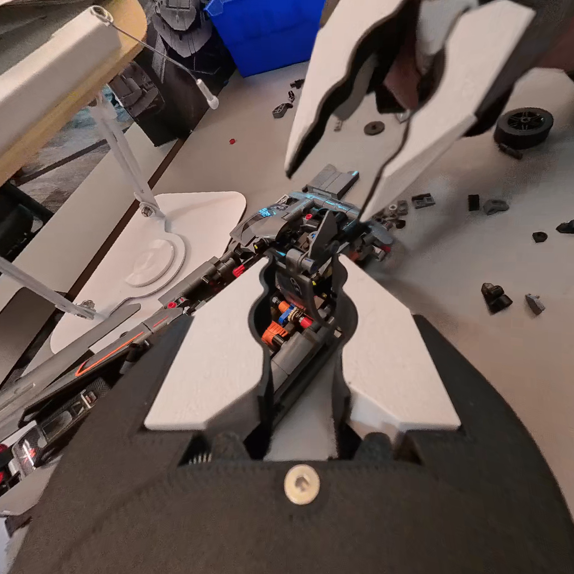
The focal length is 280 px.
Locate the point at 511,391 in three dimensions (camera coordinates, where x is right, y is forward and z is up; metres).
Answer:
(0.137, 0.164, -0.063)

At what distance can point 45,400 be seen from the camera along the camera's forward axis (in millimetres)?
150

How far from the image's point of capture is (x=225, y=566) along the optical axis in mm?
41

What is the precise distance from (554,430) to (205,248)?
0.31 metres

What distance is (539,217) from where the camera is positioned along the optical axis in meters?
0.21

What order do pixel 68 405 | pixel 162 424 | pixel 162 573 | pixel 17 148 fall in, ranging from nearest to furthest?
pixel 162 573, pixel 162 424, pixel 68 405, pixel 17 148

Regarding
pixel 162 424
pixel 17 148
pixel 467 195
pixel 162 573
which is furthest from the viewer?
pixel 467 195

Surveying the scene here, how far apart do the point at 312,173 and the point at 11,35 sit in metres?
0.25

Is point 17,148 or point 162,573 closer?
point 162,573

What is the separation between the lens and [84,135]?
2.73m

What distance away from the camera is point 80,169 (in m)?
2.37

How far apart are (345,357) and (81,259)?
41.9 centimetres

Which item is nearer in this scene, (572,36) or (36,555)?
(36,555)

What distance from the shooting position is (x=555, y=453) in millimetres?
144

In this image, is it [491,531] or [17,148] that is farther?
[17,148]

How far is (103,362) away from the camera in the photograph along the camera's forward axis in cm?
16.3

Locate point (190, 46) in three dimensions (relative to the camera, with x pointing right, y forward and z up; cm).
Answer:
(-14.7, 45.4, 37.8)

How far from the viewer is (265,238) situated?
0.728ft

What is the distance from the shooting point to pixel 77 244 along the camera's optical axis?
1.343 ft

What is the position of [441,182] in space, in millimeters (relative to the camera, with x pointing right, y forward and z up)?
(148, 261, 100)

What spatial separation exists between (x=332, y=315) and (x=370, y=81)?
0.14 metres

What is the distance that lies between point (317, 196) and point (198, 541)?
0.774ft

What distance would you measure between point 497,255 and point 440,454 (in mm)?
210
